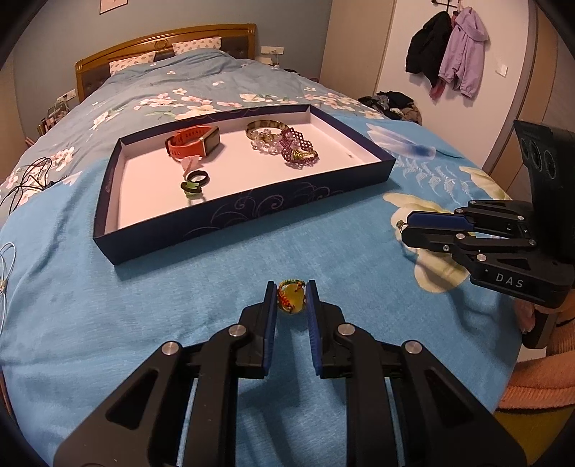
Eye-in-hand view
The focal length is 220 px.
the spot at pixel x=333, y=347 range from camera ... 7 centimeters
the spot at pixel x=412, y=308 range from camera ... 14 centimeters
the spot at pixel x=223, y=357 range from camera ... 6 centimeters
